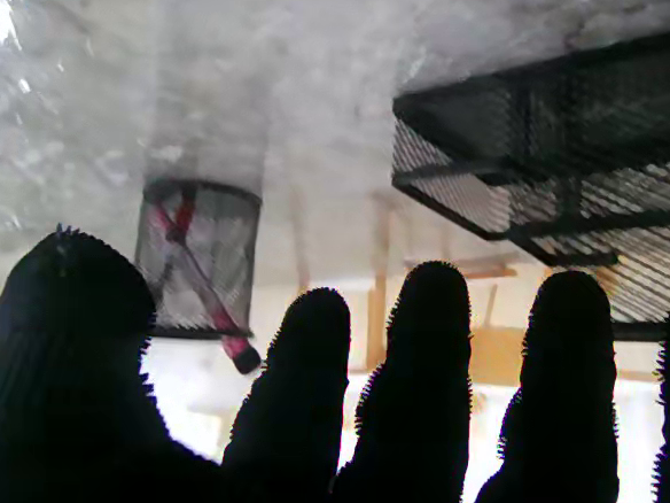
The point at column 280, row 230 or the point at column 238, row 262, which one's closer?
the point at column 238, row 262
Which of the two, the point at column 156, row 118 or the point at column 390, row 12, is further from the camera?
the point at column 156, row 118
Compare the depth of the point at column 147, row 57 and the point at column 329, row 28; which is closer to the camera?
the point at column 329, row 28
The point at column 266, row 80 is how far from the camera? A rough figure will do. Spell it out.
two hundred sixty-seven millimetres
